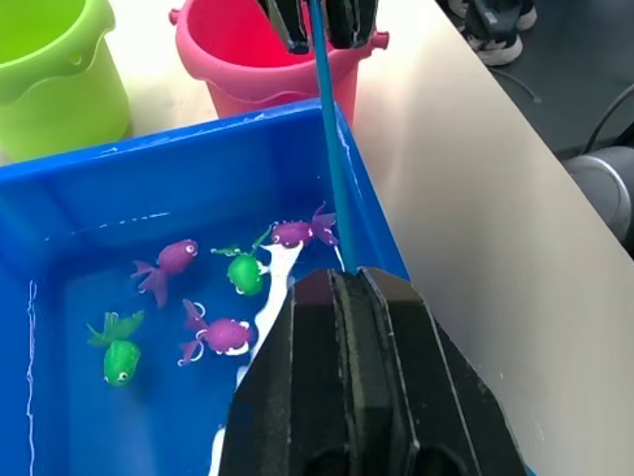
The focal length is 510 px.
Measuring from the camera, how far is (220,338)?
235mm

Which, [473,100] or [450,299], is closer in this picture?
[450,299]

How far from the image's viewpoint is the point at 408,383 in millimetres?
60

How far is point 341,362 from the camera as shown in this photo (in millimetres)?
63

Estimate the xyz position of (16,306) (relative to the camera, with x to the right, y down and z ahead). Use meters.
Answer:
(-0.139, 0.032, 0.237)

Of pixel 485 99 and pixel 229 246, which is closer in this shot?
pixel 229 246

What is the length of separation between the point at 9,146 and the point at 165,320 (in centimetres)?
14.7

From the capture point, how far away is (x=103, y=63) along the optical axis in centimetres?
29.9

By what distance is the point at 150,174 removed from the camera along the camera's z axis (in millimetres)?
250

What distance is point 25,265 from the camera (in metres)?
0.252

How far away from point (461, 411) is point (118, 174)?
0.224 m

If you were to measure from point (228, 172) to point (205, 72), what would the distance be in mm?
51

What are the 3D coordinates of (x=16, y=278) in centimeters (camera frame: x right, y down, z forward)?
(-14.2, 2.0, 24.3)

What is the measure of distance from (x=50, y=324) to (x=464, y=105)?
0.293 meters

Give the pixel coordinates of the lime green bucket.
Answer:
[17, 51]

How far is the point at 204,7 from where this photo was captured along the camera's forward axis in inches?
11.61

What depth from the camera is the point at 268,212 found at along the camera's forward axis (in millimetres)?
282
